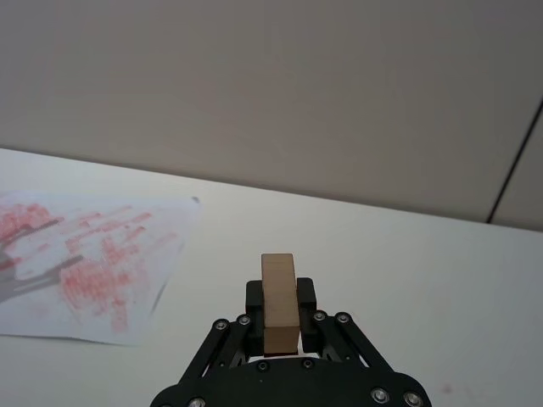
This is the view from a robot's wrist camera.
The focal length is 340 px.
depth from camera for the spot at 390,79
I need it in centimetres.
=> 33.5cm
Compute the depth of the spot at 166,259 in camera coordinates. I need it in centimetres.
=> 35.5cm
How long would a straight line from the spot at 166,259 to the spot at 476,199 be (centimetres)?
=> 35.9cm
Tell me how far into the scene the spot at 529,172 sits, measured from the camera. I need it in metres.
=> 0.350m
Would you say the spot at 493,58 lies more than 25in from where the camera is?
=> no
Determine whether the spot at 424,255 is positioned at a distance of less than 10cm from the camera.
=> no
